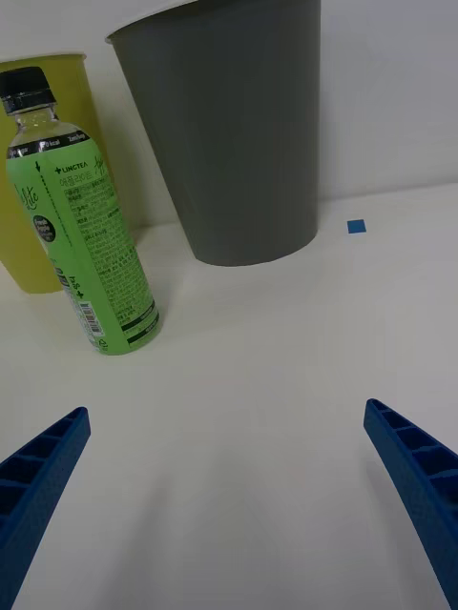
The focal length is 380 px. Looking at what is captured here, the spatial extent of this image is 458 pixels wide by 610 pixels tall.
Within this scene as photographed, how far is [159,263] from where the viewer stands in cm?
46.1

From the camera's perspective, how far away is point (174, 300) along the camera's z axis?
1.225ft

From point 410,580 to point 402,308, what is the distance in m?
0.189

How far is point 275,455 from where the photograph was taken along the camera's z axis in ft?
0.672

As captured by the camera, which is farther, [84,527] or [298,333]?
[298,333]

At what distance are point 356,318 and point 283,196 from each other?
149 millimetres

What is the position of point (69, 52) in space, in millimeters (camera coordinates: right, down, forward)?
(-158, -253, 371)

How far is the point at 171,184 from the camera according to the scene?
1.292ft

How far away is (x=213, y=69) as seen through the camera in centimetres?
29.7

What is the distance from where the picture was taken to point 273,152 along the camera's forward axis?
0.344 metres

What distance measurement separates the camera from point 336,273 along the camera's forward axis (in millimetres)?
353

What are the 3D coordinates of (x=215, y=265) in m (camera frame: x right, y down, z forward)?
(-0.014, -0.046, 0.423)

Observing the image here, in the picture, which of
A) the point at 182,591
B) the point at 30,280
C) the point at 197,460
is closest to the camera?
the point at 182,591

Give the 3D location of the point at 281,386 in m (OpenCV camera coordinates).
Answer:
(0.036, 0.053, 0.246)

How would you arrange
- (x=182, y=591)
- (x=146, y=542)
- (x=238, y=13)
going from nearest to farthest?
(x=182, y=591) < (x=146, y=542) < (x=238, y=13)

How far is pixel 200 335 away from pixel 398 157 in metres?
0.363

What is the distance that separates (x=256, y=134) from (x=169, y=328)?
189 millimetres

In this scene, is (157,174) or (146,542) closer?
(146,542)

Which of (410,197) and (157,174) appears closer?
(410,197)

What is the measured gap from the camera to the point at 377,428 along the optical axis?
13.3 centimetres

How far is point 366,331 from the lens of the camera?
0.904 ft

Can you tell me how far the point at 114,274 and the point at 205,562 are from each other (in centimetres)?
19.3

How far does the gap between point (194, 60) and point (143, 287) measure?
7.29 inches
